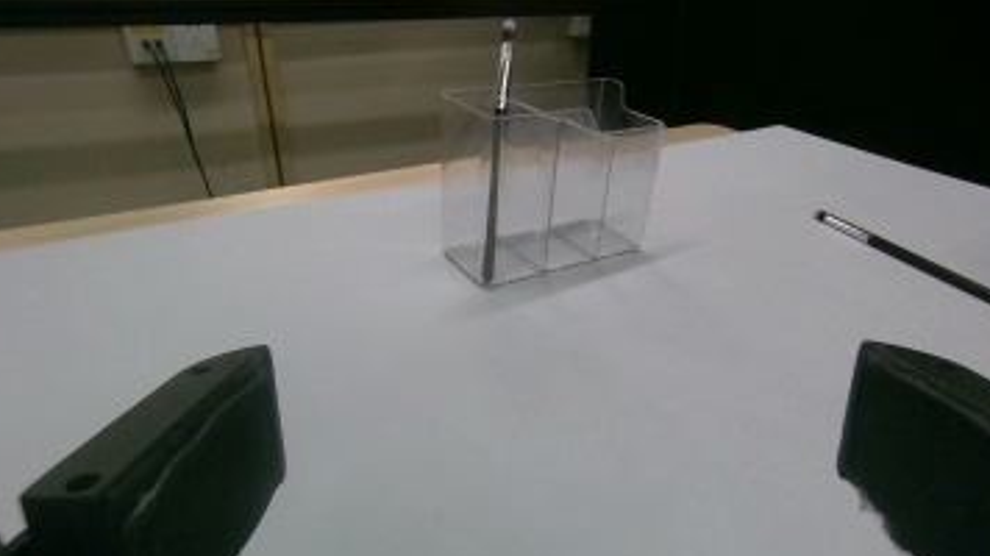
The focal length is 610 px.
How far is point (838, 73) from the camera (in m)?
1.15
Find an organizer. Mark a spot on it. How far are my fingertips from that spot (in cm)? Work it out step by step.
Where the fingertips would meet: at (552, 368), depth ~ 11.4 cm
Organizer: at (571, 143), depth ~ 33.4 cm
Forward = object depth - fingertip depth = 33.4 - 11.4 = 22.0 cm
Right of the fingertips ~ 2.9 cm
Down from the fingertips ~ -11.0 cm
Distance = sqrt(forward**2 + right**2 + down**2) = sqrt(22.0**2 + 2.9**2 + (-11.0)**2) = 24.8 cm
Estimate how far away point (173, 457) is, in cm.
6.5
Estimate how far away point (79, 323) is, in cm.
31.1
